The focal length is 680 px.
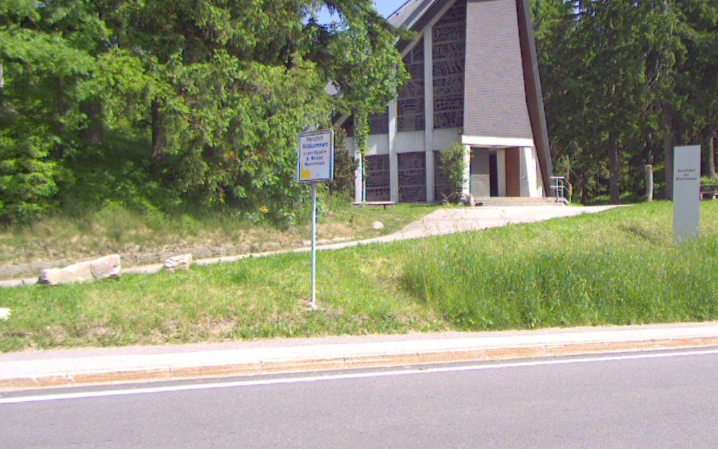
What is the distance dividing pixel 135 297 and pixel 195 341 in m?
1.49

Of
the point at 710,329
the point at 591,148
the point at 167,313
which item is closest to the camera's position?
the point at 167,313

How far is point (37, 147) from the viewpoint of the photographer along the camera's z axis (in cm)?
1532

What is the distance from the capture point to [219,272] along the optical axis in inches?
449

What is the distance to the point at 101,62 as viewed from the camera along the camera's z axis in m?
14.3

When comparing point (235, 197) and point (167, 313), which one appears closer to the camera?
point (167, 313)

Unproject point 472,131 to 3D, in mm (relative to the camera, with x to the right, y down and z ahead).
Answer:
(5496, -4293, 32900)

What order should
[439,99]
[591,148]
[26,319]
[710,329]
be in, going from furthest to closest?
[591,148] → [439,99] → [710,329] → [26,319]

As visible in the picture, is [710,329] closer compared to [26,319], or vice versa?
[26,319]

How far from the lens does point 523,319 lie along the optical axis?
39.4 ft

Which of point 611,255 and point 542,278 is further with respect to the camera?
point 611,255

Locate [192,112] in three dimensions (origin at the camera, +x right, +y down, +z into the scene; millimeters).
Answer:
(-3799, -2470, 15861)

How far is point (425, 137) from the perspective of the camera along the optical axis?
34.9m

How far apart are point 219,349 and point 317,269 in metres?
4.50

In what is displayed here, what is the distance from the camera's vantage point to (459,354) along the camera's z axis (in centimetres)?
865

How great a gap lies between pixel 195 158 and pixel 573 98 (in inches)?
1509

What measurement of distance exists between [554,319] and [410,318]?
290 centimetres

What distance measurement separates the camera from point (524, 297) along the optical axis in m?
12.2

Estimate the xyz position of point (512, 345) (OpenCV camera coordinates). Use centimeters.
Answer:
(207, 156, 912)

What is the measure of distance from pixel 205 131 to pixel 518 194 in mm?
19617

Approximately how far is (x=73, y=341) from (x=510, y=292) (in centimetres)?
728

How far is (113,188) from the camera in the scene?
1682 centimetres

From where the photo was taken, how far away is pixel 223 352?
8.02 m
